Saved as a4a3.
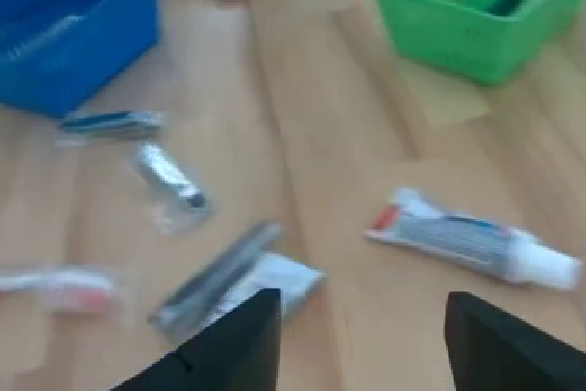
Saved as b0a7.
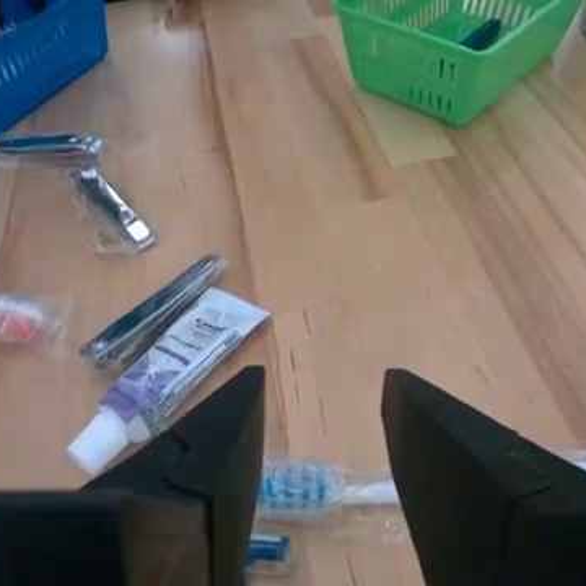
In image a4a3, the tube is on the right.
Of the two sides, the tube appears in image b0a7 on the left.
